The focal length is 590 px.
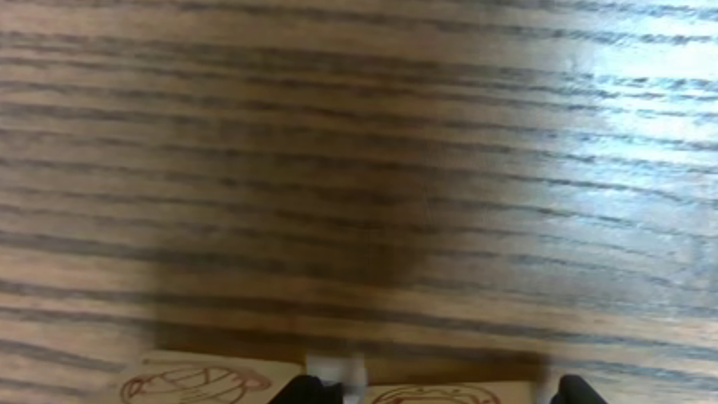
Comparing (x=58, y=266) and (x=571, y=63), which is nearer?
(x=571, y=63)

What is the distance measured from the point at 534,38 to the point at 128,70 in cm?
7.2

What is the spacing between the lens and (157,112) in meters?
0.109

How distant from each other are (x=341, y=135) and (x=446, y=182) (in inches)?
0.78

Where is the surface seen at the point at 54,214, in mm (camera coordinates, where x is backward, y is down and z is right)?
(-118, 2, -58)

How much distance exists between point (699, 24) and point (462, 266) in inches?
2.19

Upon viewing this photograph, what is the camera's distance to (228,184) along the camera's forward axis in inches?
4.27

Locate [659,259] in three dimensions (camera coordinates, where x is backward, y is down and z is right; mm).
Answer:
(-94, 10, 51)

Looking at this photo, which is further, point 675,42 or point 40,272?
point 40,272

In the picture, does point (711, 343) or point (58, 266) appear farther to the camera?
point (58, 266)

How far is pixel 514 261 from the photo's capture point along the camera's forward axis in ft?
0.328

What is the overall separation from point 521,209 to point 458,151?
0.048ft

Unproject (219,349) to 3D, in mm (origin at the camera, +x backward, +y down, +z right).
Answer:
(-115, 28, -26)

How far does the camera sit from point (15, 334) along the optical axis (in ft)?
0.407

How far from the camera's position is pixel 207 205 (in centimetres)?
11.0

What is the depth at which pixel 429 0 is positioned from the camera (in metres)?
0.096

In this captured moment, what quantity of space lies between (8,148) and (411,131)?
0.253 feet

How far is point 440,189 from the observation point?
0.330 ft

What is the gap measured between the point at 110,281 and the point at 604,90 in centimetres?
9.7

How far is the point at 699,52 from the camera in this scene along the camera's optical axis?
0.288ft

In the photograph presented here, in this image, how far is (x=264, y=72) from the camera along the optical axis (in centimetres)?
10.4
